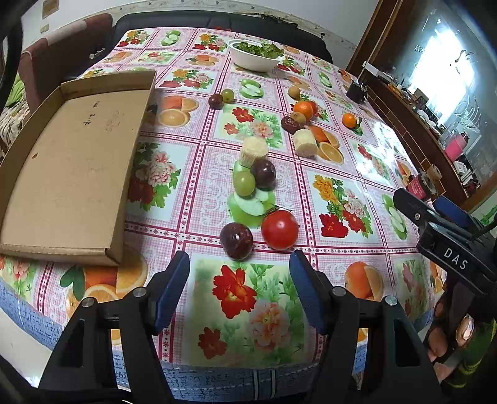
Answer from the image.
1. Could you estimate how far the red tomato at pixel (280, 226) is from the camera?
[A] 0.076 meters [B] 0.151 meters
B
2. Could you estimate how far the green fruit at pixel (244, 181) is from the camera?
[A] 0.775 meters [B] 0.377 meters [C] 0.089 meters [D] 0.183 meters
D
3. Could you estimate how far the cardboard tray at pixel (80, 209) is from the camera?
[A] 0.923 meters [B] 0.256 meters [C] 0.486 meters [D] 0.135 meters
D
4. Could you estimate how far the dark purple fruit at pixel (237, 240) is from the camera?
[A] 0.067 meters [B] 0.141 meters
B
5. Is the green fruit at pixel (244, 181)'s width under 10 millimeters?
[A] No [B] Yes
A
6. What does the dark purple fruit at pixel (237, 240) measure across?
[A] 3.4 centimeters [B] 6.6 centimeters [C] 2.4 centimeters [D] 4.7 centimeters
C
